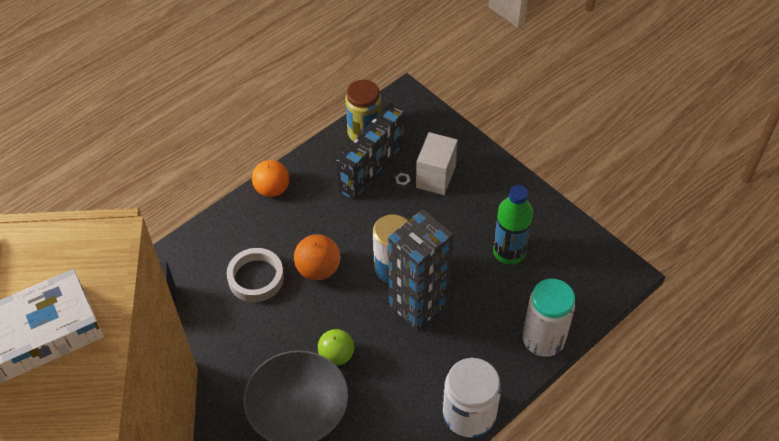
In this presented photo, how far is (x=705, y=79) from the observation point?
329.0 centimetres

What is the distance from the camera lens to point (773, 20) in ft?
11.298

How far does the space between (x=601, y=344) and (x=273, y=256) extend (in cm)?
126.1

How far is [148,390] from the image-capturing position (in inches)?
51.30

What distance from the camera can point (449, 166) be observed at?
1.850 m

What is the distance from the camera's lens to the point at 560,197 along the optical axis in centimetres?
187.4

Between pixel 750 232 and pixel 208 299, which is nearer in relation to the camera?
pixel 208 299

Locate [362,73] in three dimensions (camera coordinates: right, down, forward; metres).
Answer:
(-0.089, -0.481, 3.319)

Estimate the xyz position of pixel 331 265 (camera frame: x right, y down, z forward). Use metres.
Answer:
(-0.100, 0.078, 1.730)

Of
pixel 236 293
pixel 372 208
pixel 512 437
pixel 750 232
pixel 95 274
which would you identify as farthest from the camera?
pixel 750 232

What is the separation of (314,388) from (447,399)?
23.8cm

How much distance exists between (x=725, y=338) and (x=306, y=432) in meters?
1.540

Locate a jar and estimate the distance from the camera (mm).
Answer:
(361, 106), 1860 mm

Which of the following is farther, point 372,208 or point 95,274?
point 372,208

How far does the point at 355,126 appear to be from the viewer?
6.261 feet

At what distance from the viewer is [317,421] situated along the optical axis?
161.5cm

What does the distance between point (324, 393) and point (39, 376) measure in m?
0.555

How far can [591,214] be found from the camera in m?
2.982
